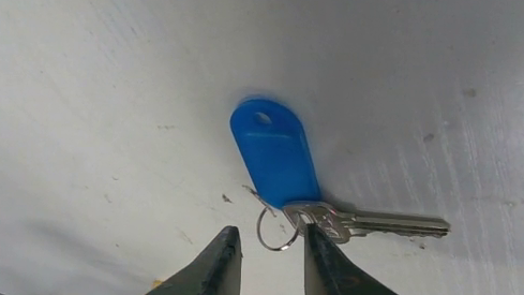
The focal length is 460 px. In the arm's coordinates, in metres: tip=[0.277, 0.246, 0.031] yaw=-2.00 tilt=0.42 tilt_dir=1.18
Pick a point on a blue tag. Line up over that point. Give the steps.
Blue tag: pixel (267, 129)
Spot straight below the gripper: (281, 213)
Offset right in the picture ≈ -0.005 m
Offset up in the picture ≈ 0.035 m
Picture right, in the arm's axes = (cos(yaw), sin(yaw)) = (cos(-2.00), sin(-2.00)) = (-0.416, -0.909)
Picture up, in the arm's axes = (-sin(yaw), cos(yaw)) = (0.909, -0.416)
Move = offset right × picture right + offset up × picture up = -0.005 × (-0.416, -0.909) + 0.035 × (0.909, -0.416) = (0.034, -0.010) m
Target = tip + move = (0.277, 0.246) + (0.034, -0.010) = (0.311, 0.236) m
Length of the move = √(0.034² + (-0.010)²) = 0.035 m
Lined up to begin with (within 0.02 m)? 0.035 ≥ 0.02, so no
